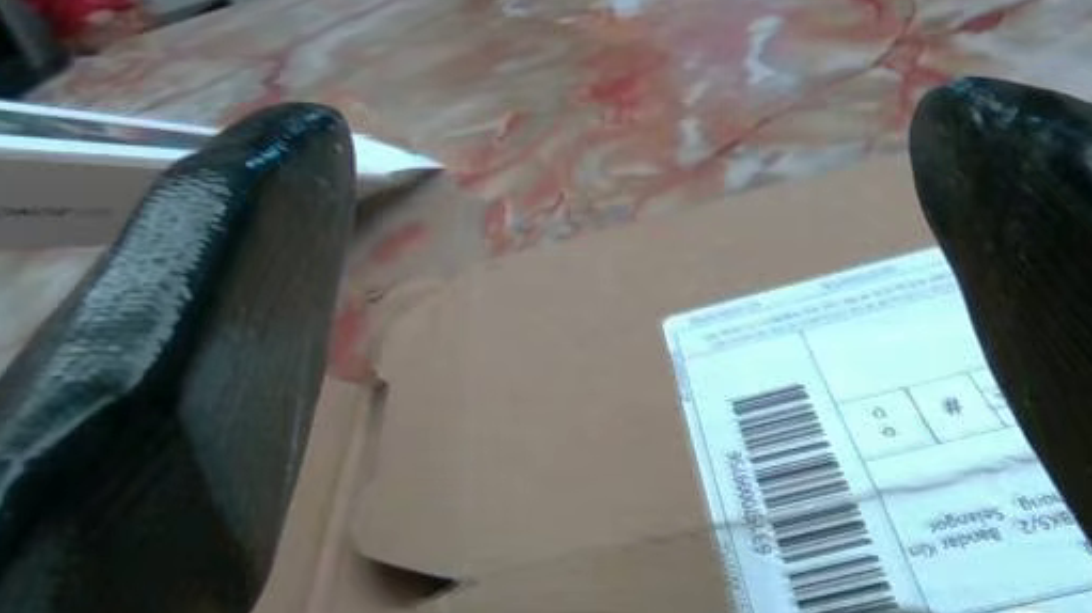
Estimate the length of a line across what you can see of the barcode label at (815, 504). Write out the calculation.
Real size ≈ 1.6 cm
Endpoints: (768, 520), (851, 493)
Size in pixels = √((851 - 768)² + (520 - 493)²) = 87 px
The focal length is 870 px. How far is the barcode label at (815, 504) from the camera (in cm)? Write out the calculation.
Distance = focal length × real size / size in pixels = 870 × 1.6 / 87 = 16.0 cm
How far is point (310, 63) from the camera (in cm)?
61.0
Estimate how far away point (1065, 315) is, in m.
0.073
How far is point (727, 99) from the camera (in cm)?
35.3
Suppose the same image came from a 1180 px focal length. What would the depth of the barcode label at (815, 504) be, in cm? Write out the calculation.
Distance = focal length × real size / size in pixels = 1180 × 1.6 / 87 = 21.7 cm
